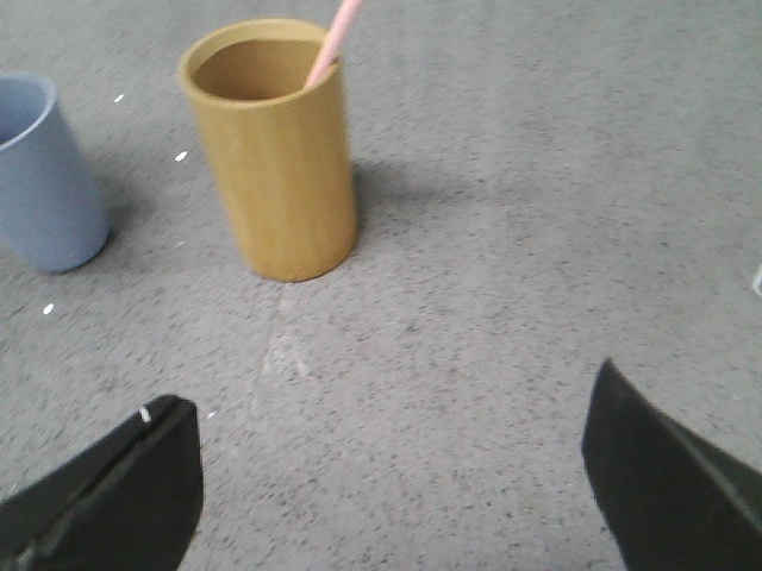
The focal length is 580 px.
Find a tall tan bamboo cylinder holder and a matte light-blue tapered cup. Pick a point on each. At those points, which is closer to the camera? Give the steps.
Tall tan bamboo cylinder holder: at (274, 133), depth ~ 28.5 cm
Matte light-blue tapered cup: at (54, 225), depth ~ 35.7 cm
Depths: 28.5 < 35.7
Closer to the camera: tall tan bamboo cylinder holder
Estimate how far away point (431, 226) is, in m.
0.395
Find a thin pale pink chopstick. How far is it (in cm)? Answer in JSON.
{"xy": [329, 42], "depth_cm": 28.4}
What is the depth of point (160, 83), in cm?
53.1
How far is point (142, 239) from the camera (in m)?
0.407
